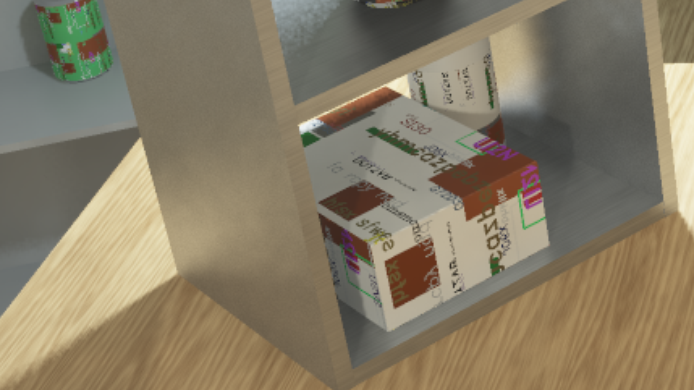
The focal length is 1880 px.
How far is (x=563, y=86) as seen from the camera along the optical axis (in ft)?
3.962

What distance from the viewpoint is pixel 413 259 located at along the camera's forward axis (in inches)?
42.77

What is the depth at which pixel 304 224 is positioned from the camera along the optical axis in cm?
101.5

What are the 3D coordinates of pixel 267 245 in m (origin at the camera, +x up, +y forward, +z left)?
(-0.028, 1.067, 0.045)

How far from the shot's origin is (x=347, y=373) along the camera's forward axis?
3.501ft

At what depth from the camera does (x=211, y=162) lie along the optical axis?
108.8 cm

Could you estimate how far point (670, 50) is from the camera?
9.048ft

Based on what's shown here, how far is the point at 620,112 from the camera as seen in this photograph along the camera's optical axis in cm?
116.5

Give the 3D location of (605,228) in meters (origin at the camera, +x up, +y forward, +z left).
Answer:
(-0.021, 1.150, -0.159)

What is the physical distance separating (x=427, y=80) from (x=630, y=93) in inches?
5.20

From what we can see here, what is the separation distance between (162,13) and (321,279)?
0.569 feet

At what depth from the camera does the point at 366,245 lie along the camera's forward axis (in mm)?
1069
